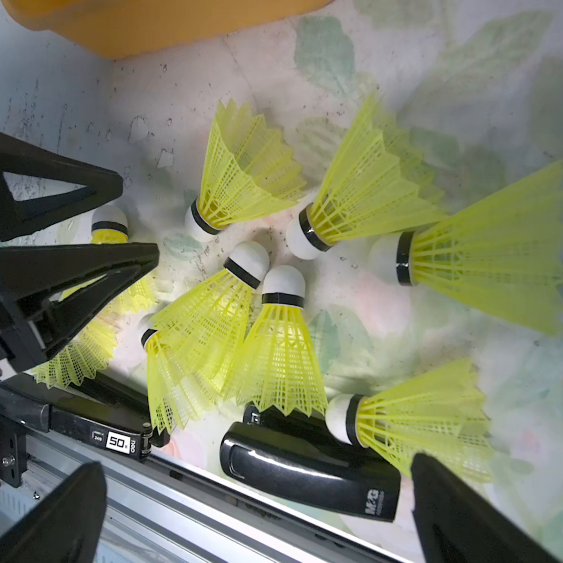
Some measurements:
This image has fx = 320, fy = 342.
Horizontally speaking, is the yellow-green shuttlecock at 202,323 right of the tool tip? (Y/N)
N
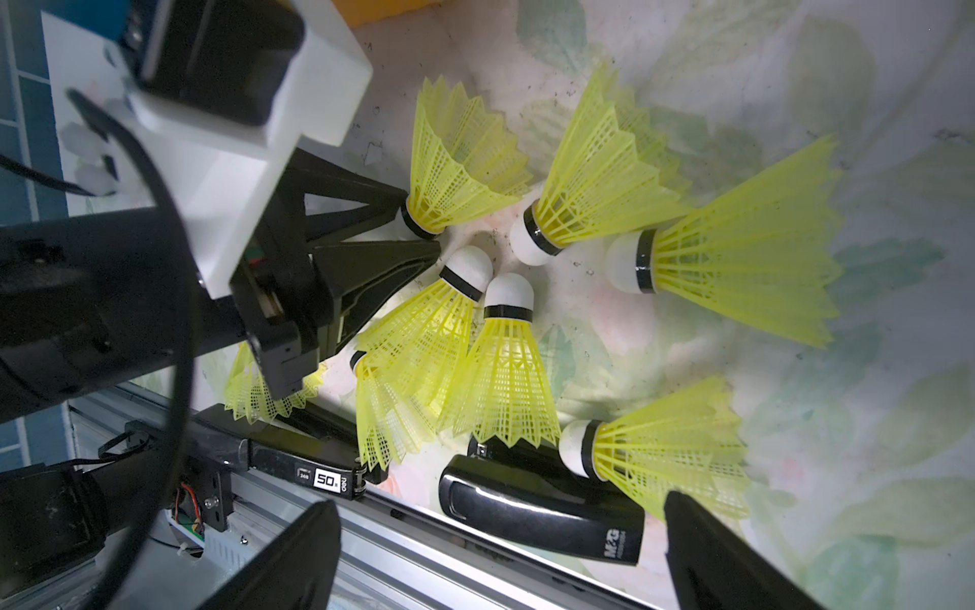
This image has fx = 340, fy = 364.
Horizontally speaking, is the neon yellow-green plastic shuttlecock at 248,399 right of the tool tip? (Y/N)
N
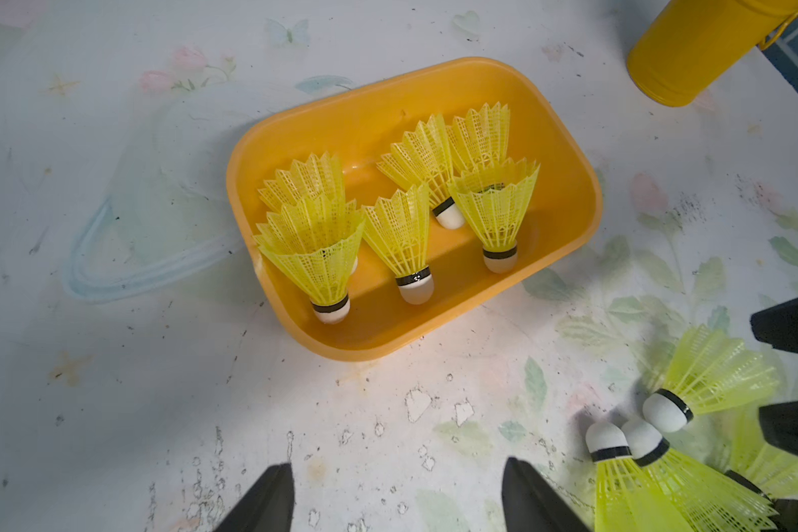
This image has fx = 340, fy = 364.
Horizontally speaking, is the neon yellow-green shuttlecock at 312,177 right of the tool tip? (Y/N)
N
